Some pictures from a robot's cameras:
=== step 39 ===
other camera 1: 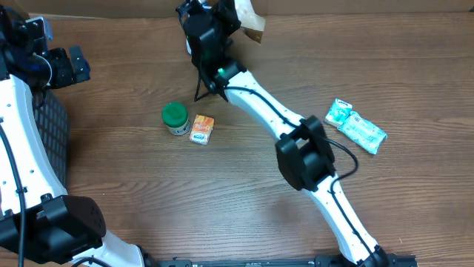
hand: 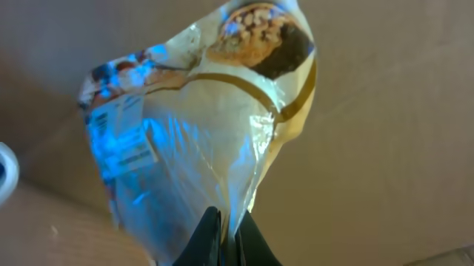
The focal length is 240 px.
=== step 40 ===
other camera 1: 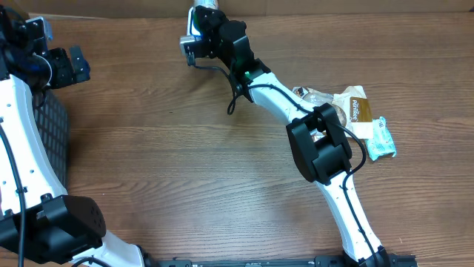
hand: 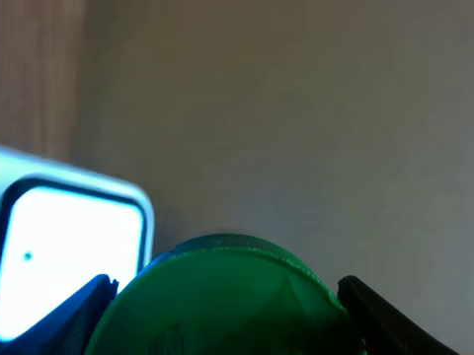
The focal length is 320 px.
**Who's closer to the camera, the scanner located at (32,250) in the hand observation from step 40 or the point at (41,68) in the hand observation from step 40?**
That's the scanner located at (32,250) in the hand observation from step 40.

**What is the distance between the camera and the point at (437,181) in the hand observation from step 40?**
About 22.4cm.

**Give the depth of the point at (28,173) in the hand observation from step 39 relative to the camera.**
Maybe 25.3cm.

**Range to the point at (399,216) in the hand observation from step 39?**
The point at (399,216) in the hand observation from step 39 sits about 40.1cm away.

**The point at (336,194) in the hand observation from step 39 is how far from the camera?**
About 35.4cm.

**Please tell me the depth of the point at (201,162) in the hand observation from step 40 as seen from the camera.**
Somewhere near 26.1cm.

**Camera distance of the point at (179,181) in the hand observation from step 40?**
Approximately 26.2cm.

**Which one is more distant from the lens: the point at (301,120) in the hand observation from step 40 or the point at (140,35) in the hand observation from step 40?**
Looks like the point at (140,35) in the hand observation from step 40.

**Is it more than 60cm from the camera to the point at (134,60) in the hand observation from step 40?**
no

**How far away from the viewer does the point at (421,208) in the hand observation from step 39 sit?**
39.6cm from the camera.

